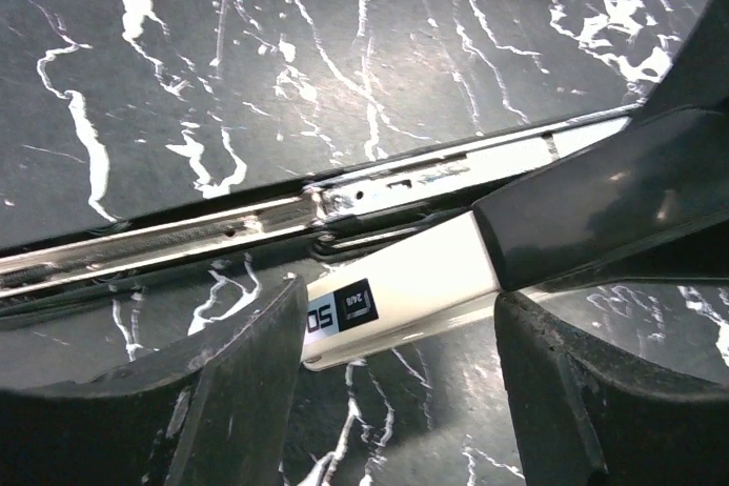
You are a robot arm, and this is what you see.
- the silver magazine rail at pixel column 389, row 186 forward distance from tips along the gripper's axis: 44 mm
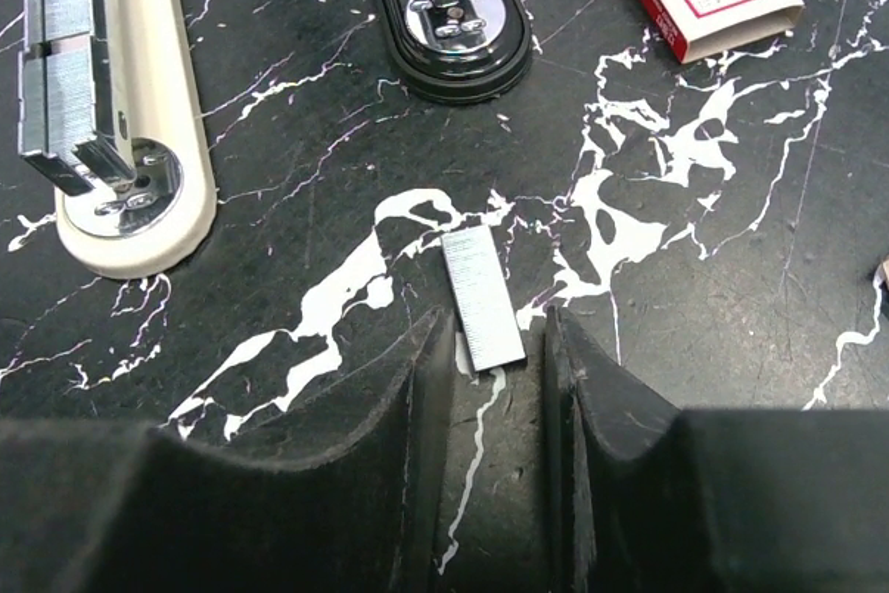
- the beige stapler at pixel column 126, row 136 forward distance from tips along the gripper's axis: 33 mm
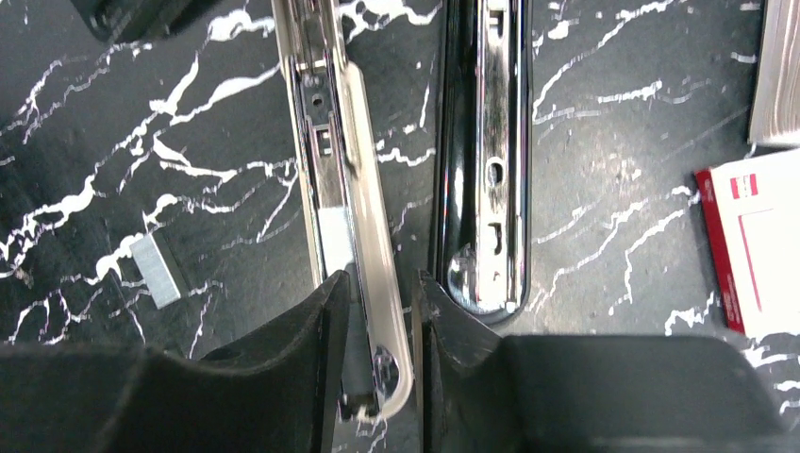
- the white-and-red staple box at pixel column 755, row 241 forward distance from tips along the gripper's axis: 15 mm
